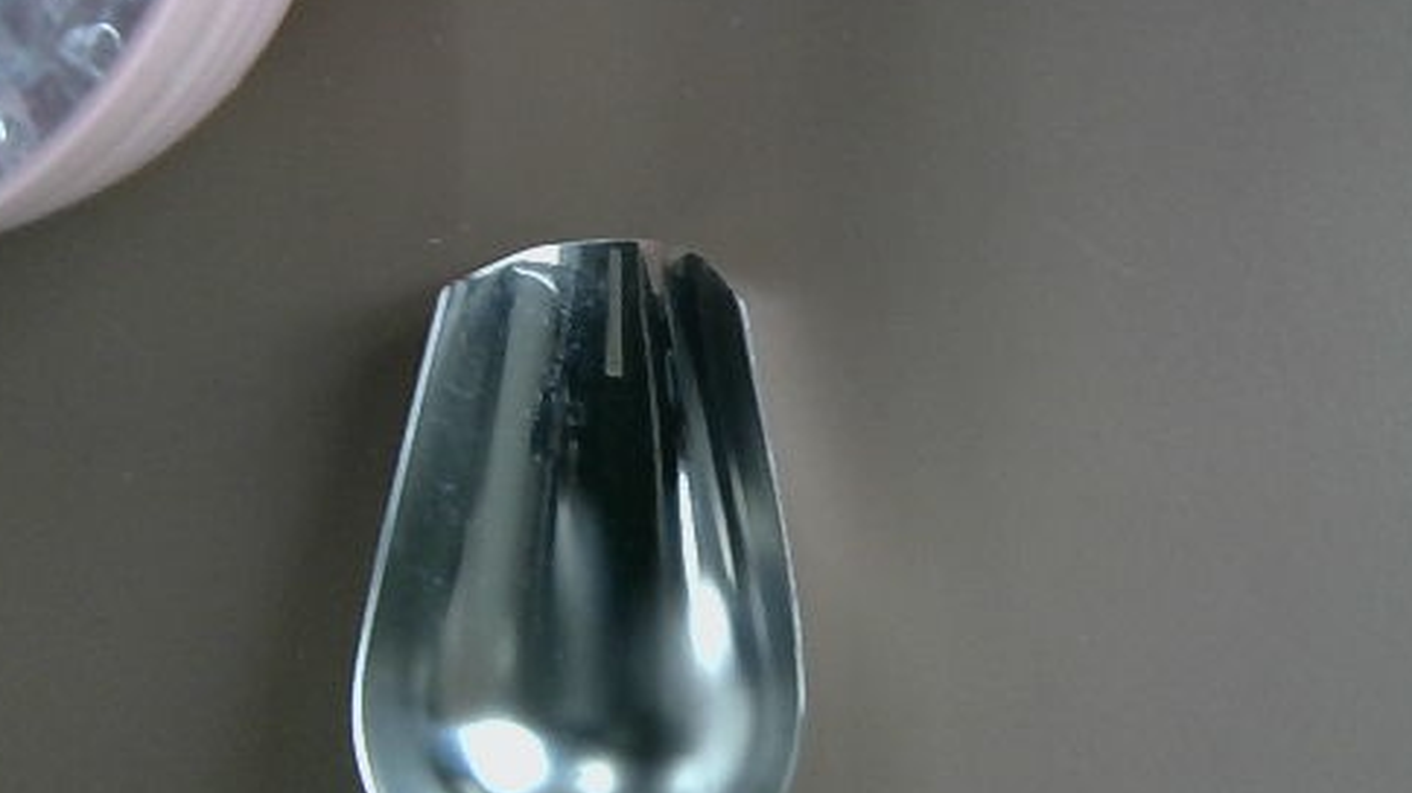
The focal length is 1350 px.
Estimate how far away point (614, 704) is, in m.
0.30
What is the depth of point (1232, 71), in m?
0.30
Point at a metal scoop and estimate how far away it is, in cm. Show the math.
Position in the image: (582, 674)
Edge pixels: (360, 648), (797, 648)
Apparent size = 797 − 360 = 437 px
True size ≈ 9.5 cm
Depth = focal length × true size / apparent size = 1350 × 9.5 / 437 = 29.3 cm
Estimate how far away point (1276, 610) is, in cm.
30.9
